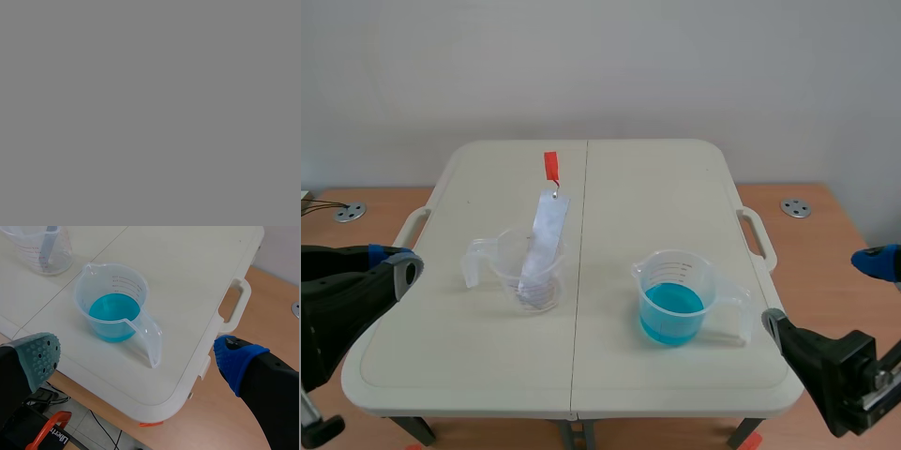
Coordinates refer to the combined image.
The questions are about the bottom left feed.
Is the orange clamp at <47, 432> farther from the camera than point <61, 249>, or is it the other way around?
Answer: the orange clamp at <47, 432>
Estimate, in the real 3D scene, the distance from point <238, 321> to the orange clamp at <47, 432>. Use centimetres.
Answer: 47.6 cm
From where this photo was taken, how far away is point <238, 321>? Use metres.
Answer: 0.373 m
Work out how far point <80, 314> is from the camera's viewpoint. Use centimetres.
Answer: 32.5 cm
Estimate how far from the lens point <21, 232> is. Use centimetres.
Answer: 32.7 cm
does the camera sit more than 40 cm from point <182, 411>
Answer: yes
